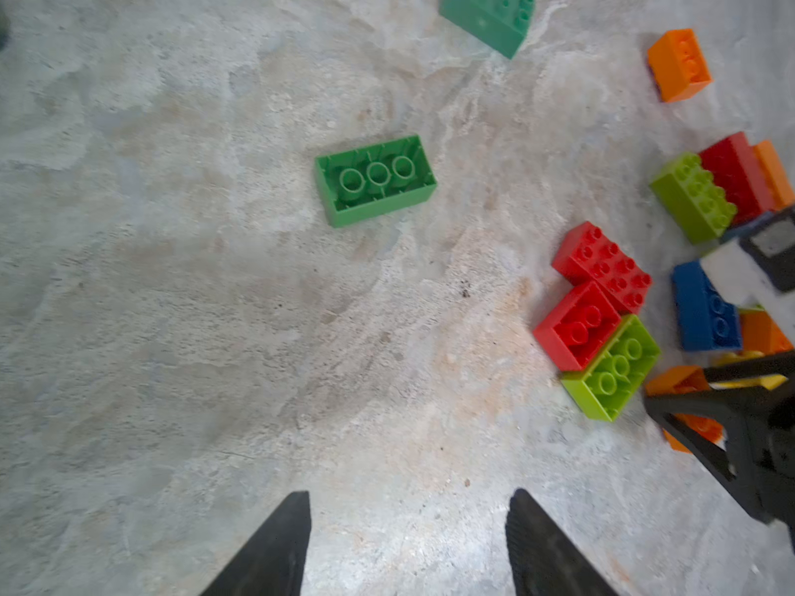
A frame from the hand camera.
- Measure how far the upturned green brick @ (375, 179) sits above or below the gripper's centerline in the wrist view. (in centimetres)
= 6.5 up
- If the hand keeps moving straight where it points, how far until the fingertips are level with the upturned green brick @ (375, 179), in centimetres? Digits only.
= 14.4
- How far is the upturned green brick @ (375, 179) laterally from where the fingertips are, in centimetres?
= 2.0 left
